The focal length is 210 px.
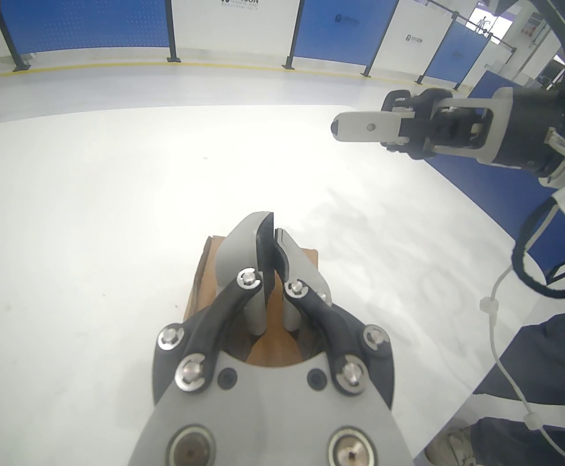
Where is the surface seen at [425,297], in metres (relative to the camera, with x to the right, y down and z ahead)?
(0.184, 0.078, 0.250)

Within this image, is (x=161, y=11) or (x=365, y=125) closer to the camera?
(x=365, y=125)

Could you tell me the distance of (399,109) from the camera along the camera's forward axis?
145mm

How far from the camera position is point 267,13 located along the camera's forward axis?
2.261 meters

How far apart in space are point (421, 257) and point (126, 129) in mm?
501

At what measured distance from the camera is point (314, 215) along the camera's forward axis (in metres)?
0.300

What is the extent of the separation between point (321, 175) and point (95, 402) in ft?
1.241

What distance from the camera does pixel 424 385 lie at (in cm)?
19.0

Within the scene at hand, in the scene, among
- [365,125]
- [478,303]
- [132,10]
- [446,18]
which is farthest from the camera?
[446,18]

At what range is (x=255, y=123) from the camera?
0.433m

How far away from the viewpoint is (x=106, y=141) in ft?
1.038

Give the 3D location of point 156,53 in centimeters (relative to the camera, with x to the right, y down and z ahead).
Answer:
(-128.4, -195.9, 217.1)

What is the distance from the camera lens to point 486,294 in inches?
10.69

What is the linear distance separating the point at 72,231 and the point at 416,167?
0.591m

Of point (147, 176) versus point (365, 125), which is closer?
point (365, 125)

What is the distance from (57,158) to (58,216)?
117mm

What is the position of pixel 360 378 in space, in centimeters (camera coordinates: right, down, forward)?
(2.6, 4.4, 6.3)

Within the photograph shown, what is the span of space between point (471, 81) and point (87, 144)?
6768mm

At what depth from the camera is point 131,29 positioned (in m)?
1.921

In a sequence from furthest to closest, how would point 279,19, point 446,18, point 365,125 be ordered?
point 446,18, point 279,19, point 365,125

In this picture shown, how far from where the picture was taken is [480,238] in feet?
1.123

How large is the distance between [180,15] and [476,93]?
9.337ft

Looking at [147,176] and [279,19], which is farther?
[279,19]
